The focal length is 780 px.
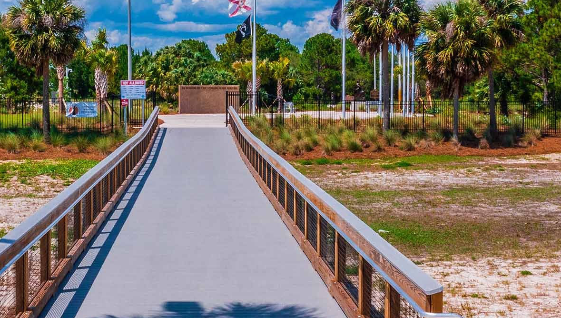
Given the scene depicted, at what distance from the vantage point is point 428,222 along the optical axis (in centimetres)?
1657

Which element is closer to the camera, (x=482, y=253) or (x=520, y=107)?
(x=482, y=253)

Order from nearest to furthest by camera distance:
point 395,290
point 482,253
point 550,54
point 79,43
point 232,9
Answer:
point 395,290, point 482,253, point 79,43, point 232,9, point 550,54

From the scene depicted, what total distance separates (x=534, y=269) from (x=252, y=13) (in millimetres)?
33719

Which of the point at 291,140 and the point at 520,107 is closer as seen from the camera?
the point at 291,140

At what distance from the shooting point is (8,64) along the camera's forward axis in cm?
6895

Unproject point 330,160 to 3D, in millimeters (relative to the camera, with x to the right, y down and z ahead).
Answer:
(2005, 30, 32804)

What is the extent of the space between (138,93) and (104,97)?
87.3ft

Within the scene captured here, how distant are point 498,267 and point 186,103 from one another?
1740 inches

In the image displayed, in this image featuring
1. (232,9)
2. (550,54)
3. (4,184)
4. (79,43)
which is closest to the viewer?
(4,184)

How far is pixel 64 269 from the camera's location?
29.5 ft

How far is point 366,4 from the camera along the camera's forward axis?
128 feet

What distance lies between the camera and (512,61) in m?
55.1

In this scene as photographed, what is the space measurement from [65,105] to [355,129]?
28.3m

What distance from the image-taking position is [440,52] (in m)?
37.3

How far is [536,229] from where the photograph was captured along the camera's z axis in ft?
52.5

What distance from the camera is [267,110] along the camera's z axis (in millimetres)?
55429

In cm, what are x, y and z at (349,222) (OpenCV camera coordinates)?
(62, 58, 746)

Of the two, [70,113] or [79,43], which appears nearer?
[79,43]

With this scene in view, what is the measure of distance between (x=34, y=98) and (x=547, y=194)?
161ft

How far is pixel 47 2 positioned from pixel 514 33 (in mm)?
22232

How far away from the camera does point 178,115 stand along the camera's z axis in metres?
51.3

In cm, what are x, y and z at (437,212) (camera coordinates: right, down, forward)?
(348, 117, 1818)
